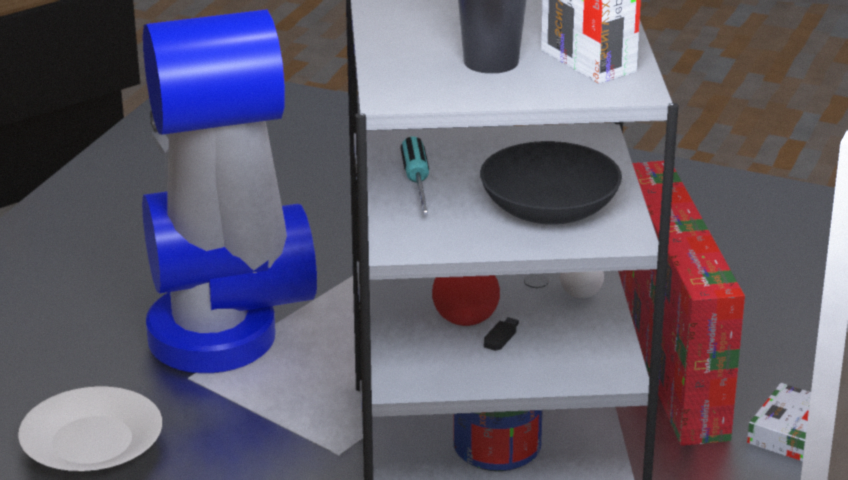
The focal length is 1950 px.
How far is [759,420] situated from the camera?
6.409 feet

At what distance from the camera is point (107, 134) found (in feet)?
8.355

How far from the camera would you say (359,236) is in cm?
165.7

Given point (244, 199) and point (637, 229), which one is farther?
point (244, 199)

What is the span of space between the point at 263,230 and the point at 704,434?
49.1 cm

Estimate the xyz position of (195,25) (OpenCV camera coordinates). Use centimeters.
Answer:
(-21.1, -19.8, 180.4)

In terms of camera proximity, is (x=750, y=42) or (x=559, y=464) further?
(x=750, y=42)

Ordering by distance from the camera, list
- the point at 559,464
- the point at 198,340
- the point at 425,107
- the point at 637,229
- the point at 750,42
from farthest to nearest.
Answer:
1. the point at 750,42
2. the point at 198,340
3. the point at 559,464
4. the point at 637,229
5. the point at 425,107

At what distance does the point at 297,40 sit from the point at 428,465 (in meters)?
2.786

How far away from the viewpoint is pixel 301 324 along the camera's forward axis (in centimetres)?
215.3

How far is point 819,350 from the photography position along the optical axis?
1.436m

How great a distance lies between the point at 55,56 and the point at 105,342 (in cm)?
73.5

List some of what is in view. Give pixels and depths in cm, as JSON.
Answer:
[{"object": "screwdriver", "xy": [416, 164], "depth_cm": 179.0}]

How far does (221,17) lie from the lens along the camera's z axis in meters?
1.819

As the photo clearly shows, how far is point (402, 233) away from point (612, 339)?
24.9 cm

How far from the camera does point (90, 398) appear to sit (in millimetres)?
2011

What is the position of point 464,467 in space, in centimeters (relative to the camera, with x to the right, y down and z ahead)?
(4.0, 22.2, 190.7)

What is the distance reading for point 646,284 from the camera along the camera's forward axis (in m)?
2.049
